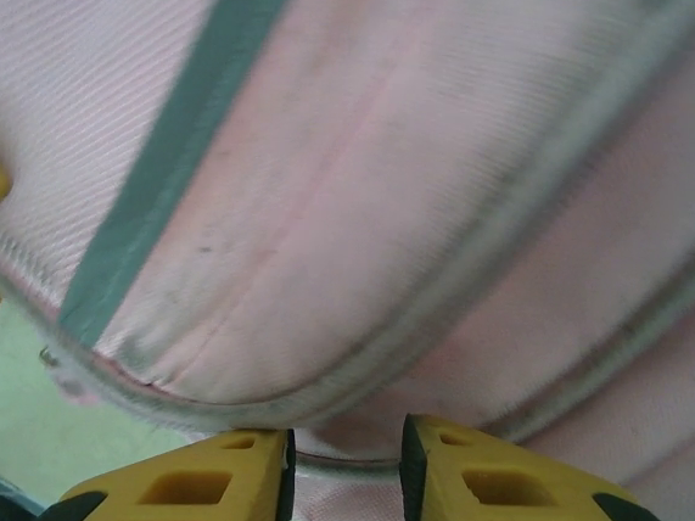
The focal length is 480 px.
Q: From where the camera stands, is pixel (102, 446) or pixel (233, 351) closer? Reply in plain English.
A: Pretty sure it's pixel (233, 351).
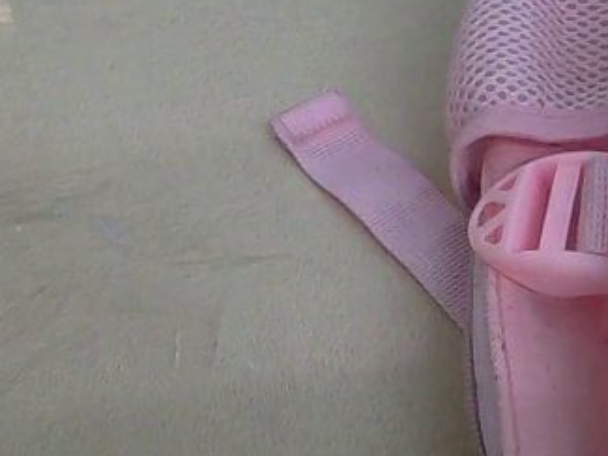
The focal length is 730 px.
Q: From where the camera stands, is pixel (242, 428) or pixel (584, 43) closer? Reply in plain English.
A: Pretty sure it's pixel (242, 428).
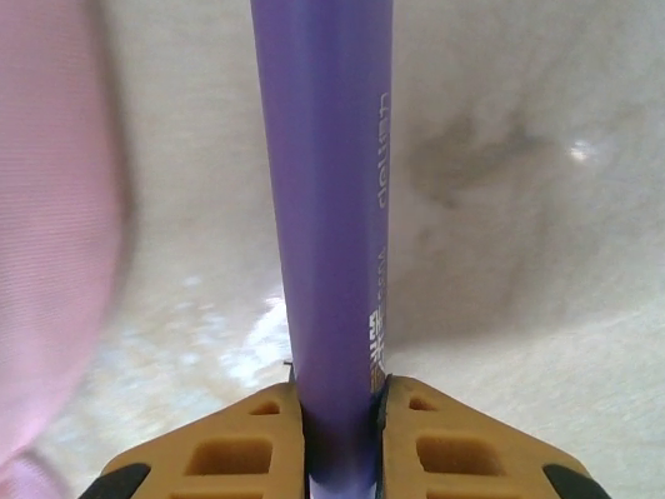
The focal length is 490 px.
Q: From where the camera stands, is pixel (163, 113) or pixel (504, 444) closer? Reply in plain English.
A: Pretty sure it's pixel (504, 444).
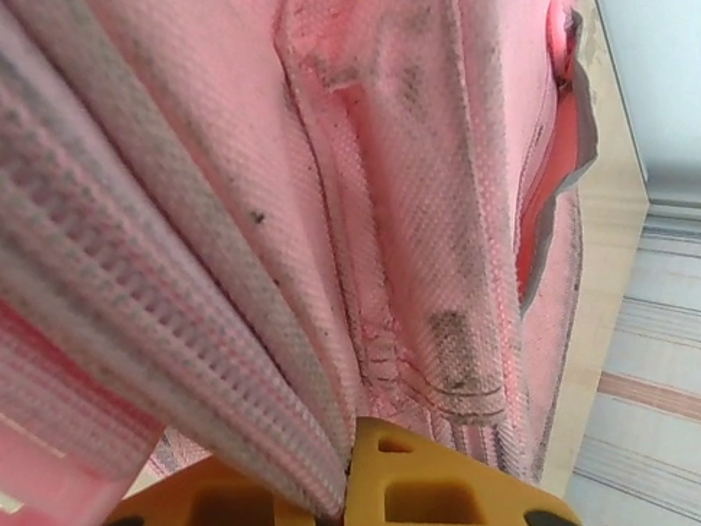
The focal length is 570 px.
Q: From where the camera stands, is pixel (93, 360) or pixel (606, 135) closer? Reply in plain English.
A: Pretty sure it's pixel (93, 360).
